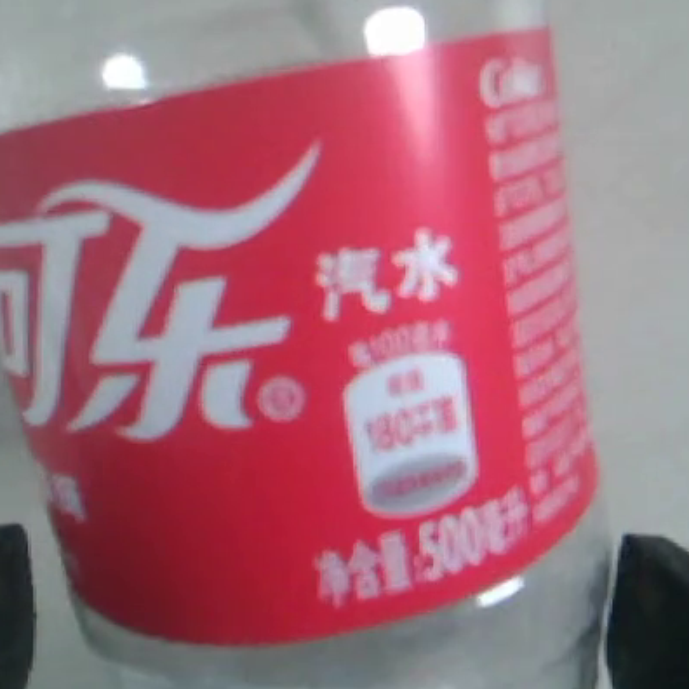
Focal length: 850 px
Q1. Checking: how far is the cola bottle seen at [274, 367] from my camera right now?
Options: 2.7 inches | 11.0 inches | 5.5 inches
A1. 2.7 inches

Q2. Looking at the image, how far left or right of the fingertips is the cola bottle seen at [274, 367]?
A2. 0.2 inches left

